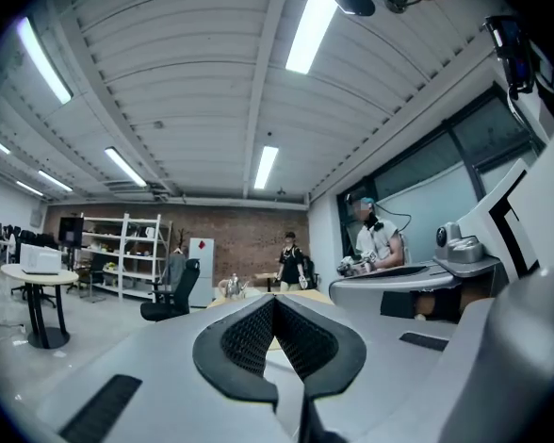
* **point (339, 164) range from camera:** 267.0 centimeters
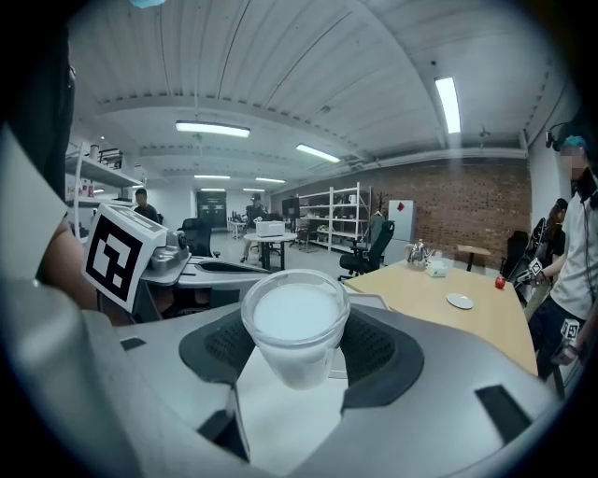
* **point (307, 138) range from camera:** 279.2 centimeters
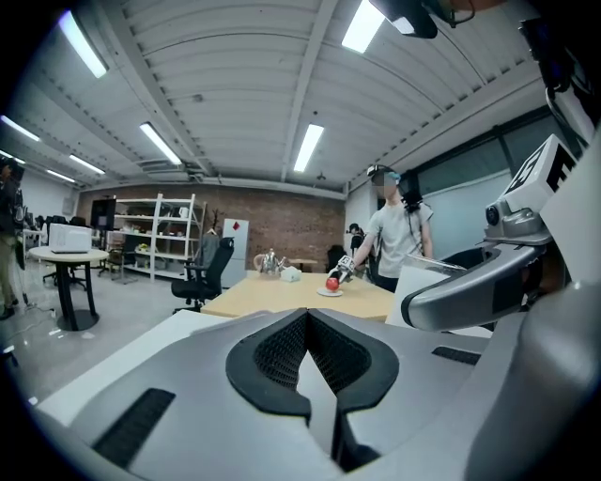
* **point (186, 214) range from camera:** 261.1 centimeters
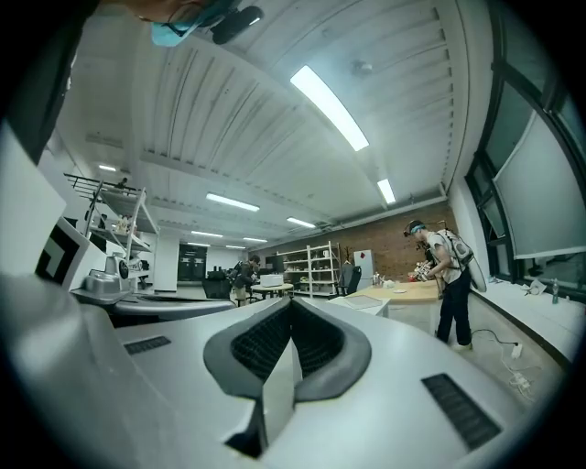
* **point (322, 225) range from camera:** 521.3 centimeters
